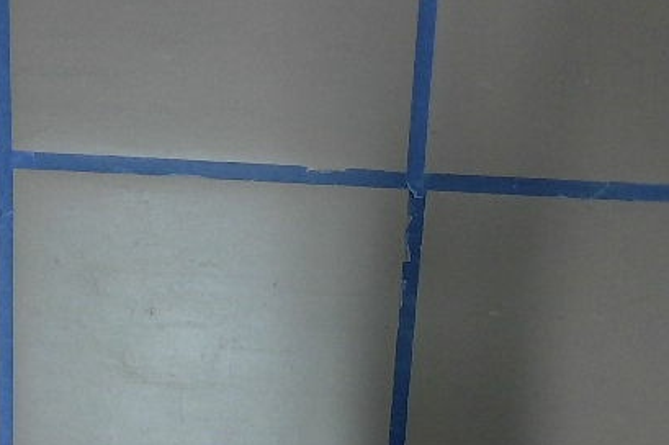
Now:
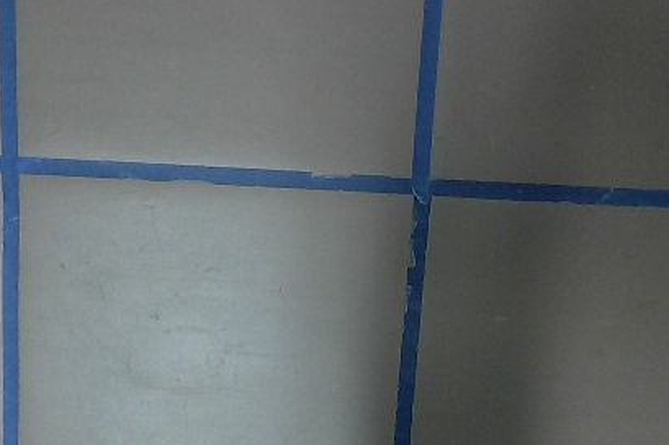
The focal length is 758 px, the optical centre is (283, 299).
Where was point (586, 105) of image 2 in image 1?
[581, 99]
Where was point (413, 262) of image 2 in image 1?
[407, 257]
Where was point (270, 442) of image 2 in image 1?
[266, 437]
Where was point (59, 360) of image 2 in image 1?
[54, 356]
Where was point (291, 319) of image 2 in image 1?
[287, 314]
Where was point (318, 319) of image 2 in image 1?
[313, 314]
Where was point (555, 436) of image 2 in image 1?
[550, 430]
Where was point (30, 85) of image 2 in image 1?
[24, 80]
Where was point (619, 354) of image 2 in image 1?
[614, 348]
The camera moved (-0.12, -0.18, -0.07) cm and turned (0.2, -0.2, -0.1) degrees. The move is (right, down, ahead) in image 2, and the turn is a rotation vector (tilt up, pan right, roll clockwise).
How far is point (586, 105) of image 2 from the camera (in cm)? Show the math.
Match in image 1: (581, 99)
Lens distortion: small
Without the rotation = (581, 99) rotated by (-0.2, 0.2, 0.1) degrees = (584, 102)
Shift in y = 102 - 105 = -3 px, too small to triangulate
Depth ~ 42.5 cm
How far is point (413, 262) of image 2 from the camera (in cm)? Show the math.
Match in image 1: (407, 257)
Lens distortion: small
Without the rotation = (407, 257) rotated by (-0.2, 0.2, 0.1) degrees = (410, 260)
Shift in x = 410 - 413 = -3 px, too small to triangulate
Depth ~ 44.4 cm
